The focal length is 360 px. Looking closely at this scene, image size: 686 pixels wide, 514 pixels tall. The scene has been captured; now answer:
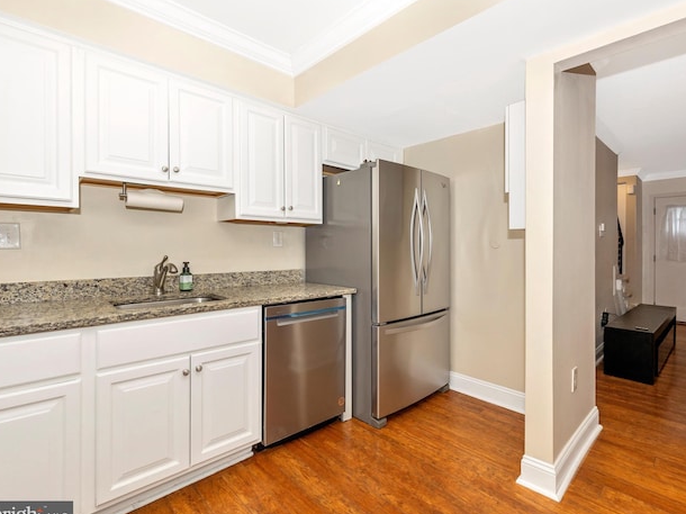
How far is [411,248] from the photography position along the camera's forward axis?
2.56 m

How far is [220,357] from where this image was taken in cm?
187

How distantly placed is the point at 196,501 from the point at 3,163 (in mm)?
1725

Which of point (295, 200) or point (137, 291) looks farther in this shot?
point (295, 200)

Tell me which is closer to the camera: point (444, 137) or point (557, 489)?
point (557, 489)

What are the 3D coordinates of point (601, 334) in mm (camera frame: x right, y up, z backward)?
(2863, -861, -3953)

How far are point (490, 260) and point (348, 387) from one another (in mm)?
1496

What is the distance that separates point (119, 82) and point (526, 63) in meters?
2.05

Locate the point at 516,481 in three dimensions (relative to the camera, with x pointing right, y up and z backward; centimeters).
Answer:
(89, -116, -183)

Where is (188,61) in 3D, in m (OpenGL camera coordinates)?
(-0.85, 1.08, -1.99)

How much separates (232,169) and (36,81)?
0.94 m

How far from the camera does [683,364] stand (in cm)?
364

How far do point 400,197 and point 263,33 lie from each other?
130 centimetres

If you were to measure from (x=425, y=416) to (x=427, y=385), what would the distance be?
262 mm

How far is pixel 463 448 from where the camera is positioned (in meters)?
2.17

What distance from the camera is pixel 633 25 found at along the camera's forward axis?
1.49m

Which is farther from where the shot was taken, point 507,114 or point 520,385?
point 520,385

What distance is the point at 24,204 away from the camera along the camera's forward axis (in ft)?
5.19

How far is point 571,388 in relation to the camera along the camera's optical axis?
1.98 metres

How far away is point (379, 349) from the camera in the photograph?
239 cm

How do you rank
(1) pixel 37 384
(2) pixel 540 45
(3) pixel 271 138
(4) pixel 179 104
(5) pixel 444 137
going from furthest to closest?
(5) pixel 444 137
(3) pixel 271 138
(4) pixel 179 104
(2) pixel 540 45
(1) pixel 37 384

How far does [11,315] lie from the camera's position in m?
1.52

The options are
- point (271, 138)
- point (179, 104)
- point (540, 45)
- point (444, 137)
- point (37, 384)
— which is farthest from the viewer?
point (444, 137)
